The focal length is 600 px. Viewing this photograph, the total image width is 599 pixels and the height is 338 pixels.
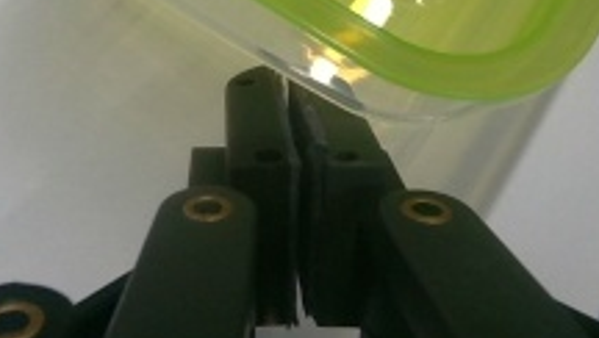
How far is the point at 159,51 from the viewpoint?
0.14 metres

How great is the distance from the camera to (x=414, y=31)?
153 mm

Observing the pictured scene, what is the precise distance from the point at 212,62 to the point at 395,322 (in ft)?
0.27

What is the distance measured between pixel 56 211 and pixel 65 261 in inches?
0.41

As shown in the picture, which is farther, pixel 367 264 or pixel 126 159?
pixel 126 159

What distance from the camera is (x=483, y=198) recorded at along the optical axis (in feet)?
0.47

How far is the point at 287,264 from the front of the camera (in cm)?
8.7

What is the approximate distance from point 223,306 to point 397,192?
32 mm

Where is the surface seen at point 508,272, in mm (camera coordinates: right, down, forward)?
(23, 11, 69)

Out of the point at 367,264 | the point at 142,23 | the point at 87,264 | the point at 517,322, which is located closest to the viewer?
the point at 517,322

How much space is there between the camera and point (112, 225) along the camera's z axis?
12.1cm

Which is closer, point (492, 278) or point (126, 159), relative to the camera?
point (492, 278)

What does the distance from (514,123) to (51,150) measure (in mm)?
109

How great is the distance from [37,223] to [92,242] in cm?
1.2

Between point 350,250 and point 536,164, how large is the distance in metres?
0.08

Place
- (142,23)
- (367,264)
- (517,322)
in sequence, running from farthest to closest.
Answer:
(142,23)
(367,264)
(517,322)

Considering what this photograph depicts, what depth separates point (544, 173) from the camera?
0.489ft

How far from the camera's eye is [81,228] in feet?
0.39

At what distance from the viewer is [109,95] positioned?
130 millimetres

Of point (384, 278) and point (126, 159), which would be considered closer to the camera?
point (384, 278)

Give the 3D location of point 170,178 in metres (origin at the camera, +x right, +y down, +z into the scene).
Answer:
(-0.028, 0.002, 0.127)

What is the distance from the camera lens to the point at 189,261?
6.8 centimetres

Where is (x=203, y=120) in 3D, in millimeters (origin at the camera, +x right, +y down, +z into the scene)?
(-22, -11, 133)
